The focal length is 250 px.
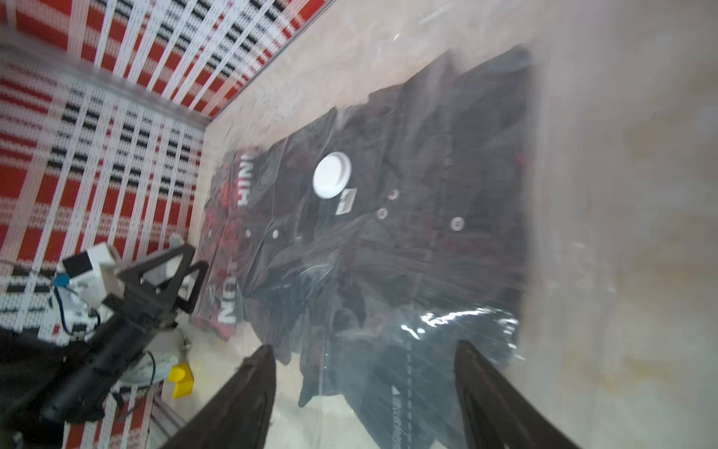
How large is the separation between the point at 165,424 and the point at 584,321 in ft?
2.618

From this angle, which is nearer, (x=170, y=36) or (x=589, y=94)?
(x=589, y=94)

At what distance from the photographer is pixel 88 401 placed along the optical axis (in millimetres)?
302

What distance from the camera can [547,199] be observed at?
193 millimetres

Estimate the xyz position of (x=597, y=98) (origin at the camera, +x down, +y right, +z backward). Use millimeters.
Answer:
(-85, 176, -186)

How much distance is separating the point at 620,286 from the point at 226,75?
82.3 centimetres

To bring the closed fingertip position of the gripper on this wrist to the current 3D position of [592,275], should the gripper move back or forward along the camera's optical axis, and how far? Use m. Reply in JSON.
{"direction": "forward", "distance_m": 0.075}

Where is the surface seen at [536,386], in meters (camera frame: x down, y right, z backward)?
(0.108, 0.124, -0.177)

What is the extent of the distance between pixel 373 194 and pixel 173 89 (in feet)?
2.442

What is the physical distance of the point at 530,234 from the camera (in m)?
0.195

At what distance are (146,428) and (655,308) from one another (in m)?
0.973

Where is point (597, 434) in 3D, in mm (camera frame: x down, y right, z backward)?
(123, 147, -155)

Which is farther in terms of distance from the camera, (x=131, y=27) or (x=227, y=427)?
(x=131, y=27)

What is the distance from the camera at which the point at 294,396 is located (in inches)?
12.76

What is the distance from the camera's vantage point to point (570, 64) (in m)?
0.201

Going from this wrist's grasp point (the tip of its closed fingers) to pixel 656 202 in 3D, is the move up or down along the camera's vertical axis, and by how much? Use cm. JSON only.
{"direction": "up", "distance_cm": 6.2}

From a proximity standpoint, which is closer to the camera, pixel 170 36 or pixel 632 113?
pixel 632 113

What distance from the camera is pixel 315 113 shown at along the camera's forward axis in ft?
1.374

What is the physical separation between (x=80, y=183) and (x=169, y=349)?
445 millimetres

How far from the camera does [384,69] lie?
335 mm

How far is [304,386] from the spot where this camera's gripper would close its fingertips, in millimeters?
259

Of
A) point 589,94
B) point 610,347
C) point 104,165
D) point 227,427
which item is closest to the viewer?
point 227,427

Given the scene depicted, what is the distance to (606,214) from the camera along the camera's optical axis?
0.171 m

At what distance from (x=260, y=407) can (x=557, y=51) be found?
0.989ft

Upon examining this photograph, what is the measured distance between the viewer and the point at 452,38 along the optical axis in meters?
0.276

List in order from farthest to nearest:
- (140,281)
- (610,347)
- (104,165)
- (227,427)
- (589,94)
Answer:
(104,165) > (140,281) > (589,94) > (610,347) > (227,427)

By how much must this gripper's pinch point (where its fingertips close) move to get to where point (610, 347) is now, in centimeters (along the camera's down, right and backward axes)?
(2.4, 15.7, -6.3)
